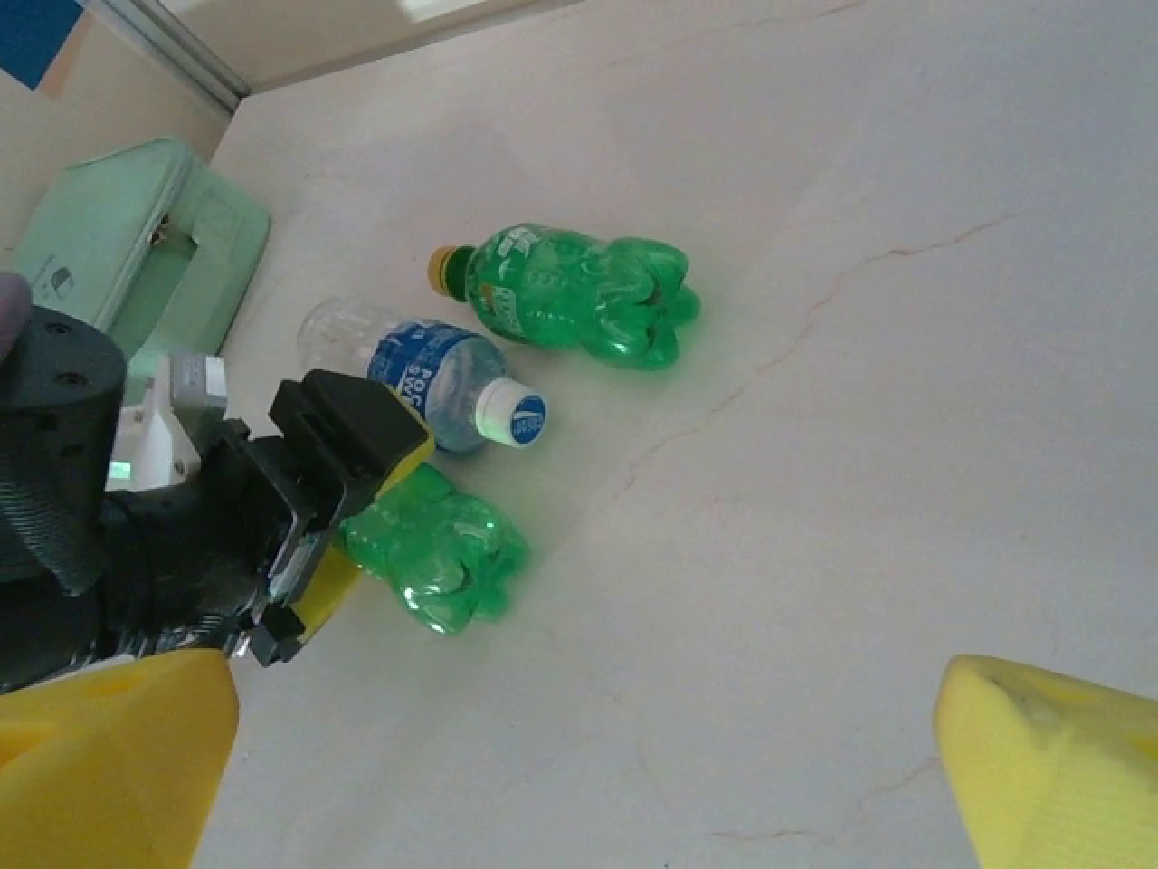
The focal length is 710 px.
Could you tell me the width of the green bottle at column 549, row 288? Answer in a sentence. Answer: For the green bottle at column 549, row 288, the width is 5.6 centimetres.
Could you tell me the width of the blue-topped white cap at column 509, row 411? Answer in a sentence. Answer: For the blue-topped white cap at column 509, row 411, the width is 3.4 centimetres.
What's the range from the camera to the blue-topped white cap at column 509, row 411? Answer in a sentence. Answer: Seen from the camera, the blue-topped white cap at column 509, row 411 lies at a depth of 33.3 centimetres.
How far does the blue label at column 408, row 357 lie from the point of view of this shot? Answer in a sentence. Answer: Judging by eye, the blue label at column 408, row 357 is 35.3 centimetres from the camera.
